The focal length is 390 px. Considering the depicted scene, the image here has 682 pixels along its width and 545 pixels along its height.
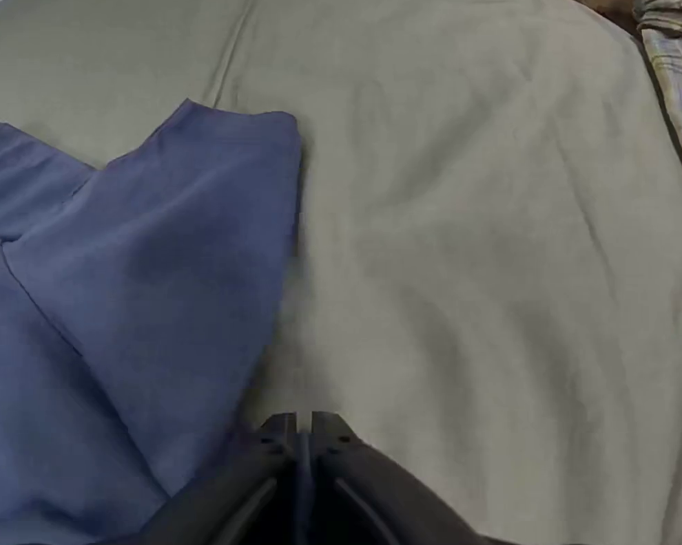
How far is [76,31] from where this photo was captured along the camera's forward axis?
12.46 inches

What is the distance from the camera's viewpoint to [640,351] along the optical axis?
146 mm

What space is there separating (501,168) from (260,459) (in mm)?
182

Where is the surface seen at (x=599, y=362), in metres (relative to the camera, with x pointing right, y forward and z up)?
(0.113, 0.145, -0.039)

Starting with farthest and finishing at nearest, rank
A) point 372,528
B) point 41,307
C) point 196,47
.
point 196,47
point 41,307
point 372,528

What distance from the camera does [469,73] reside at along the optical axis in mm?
238

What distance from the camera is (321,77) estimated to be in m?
0.234

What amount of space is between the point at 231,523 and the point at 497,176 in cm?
19.2

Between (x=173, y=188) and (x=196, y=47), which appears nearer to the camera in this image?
(x=173, y=188)

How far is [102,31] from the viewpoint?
11.94 inches

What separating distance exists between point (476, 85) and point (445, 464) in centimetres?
22.4

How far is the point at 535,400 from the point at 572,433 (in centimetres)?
2.1

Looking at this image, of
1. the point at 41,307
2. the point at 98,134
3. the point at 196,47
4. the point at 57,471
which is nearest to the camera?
the point at 57,471

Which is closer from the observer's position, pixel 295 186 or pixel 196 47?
pixel 295 186

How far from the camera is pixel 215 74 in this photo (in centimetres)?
24.1

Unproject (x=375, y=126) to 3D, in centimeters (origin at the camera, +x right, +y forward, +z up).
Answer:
(2.0, 21.0, 8.1)

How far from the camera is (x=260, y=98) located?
0.735 feet

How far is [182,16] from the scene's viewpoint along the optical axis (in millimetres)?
298

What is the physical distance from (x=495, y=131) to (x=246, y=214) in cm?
15.1

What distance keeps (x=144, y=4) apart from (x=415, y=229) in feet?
1.327

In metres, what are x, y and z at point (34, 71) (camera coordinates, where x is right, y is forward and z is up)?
(-0.311, 0.281, 0.207)

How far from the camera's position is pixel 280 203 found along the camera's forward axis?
0.588 feet
